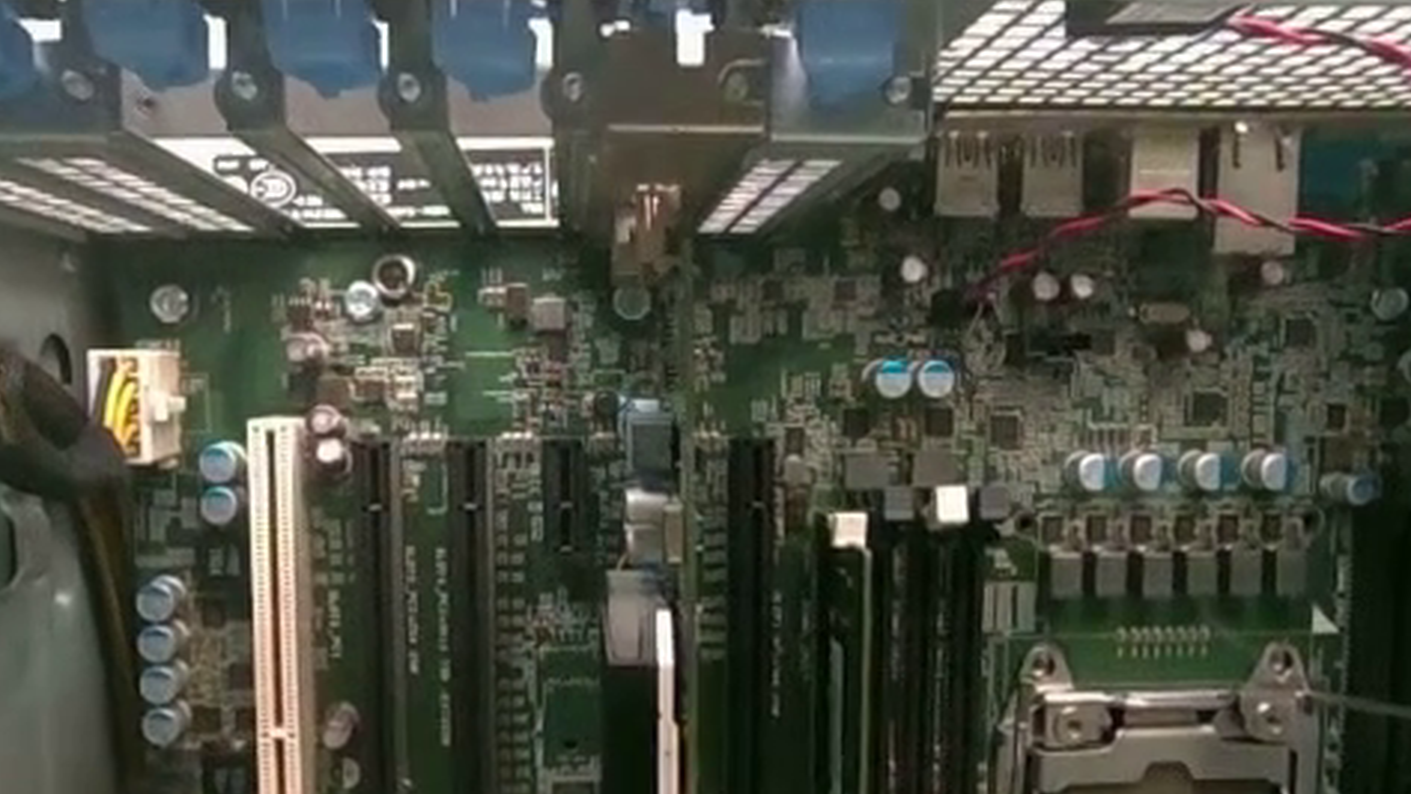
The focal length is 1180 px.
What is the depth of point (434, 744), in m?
0.262
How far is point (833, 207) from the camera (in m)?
0.255
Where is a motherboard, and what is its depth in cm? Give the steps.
Pixel: (836, 529)
Opposite edges: (139, 514), (1350, 607)
Span in the image = √((1350 − 139)² + (607 − 514)²) = 1215 px
Real span ≈ 27.4 cm
Distance = focal length × real span ÷ span in the image = 1180 × 27.4 ÷ 1215 = 26.6 cm
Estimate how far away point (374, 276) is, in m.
0.254
